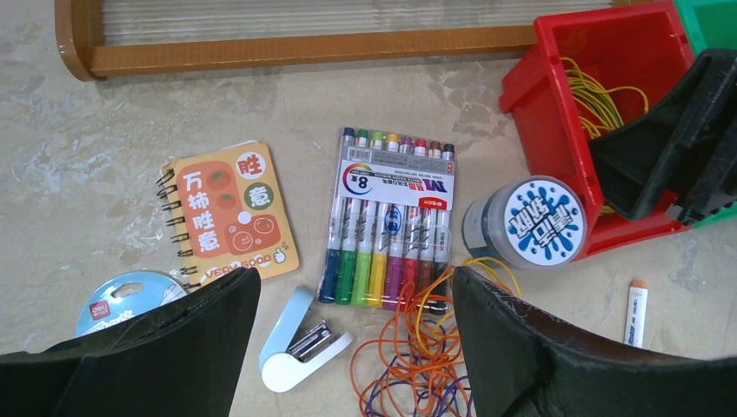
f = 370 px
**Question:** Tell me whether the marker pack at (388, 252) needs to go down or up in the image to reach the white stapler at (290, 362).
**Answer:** down

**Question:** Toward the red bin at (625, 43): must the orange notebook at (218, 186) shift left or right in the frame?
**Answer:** right

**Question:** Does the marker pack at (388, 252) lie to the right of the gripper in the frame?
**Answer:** yep

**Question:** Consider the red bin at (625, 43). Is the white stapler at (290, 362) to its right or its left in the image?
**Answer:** left

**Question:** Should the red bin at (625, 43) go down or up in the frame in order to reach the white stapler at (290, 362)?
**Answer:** down

